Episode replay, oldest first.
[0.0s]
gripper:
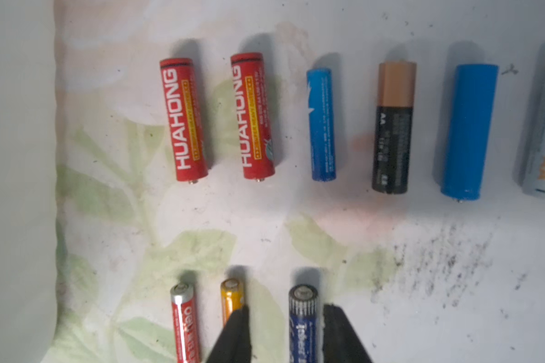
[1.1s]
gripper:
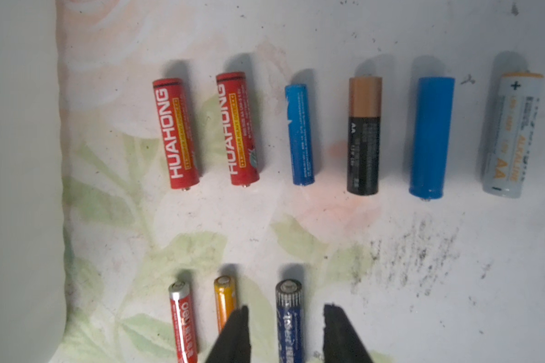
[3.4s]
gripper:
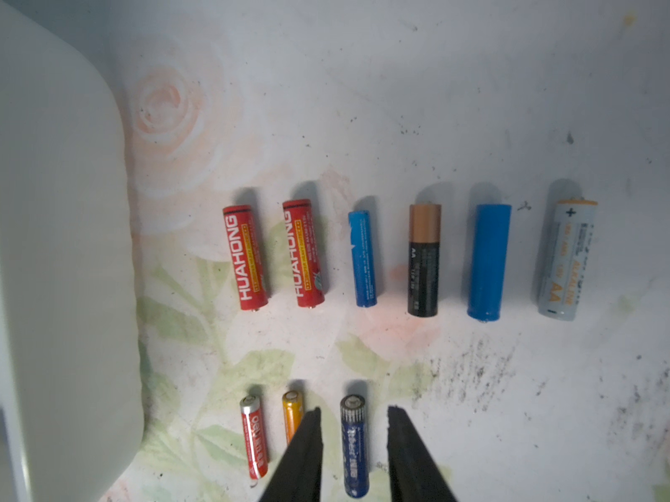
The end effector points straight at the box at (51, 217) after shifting 111 millimetres to the left and 53 millimetres up.
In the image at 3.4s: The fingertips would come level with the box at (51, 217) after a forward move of 37 millimetres.
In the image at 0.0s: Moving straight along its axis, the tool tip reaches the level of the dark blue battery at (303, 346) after 22 millimetres.
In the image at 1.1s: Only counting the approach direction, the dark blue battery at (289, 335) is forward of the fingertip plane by 33 millimetres.
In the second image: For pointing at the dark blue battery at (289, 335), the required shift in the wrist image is down.
